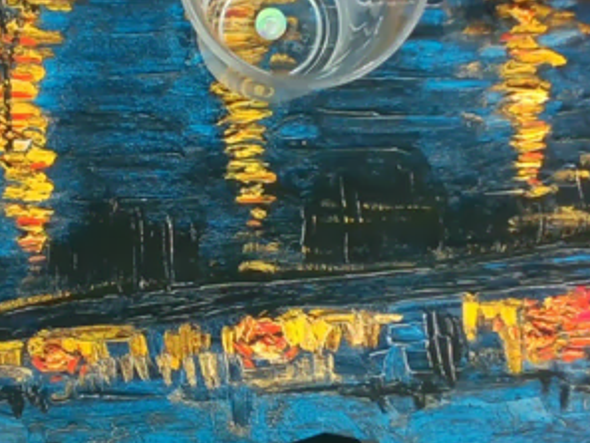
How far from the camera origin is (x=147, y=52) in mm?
438

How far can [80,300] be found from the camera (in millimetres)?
436

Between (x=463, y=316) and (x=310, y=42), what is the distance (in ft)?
0.512

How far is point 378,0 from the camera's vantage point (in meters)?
0.383

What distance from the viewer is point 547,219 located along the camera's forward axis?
462 mm

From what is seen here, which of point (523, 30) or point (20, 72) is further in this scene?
point (523, 30)

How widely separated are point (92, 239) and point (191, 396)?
9.2 centimetres

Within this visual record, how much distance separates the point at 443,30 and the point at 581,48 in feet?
0.224

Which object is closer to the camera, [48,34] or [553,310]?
[48,34]

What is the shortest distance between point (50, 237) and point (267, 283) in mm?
110

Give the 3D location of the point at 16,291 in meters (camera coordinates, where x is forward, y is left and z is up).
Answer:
(0.432, 0.137, -0.034)

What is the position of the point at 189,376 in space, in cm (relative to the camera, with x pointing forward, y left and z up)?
(44.3, 5.2, -7.7)

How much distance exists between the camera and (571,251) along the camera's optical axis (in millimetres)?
464

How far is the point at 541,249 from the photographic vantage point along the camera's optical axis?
0.463 metres

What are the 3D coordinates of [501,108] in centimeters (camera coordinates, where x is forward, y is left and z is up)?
(46.0, -10.2, 5.6)

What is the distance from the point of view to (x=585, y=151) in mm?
465

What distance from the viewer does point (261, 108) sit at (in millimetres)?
445

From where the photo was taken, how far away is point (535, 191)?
0.462 meters

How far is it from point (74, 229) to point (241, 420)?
0.126 meters

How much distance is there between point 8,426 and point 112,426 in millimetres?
51
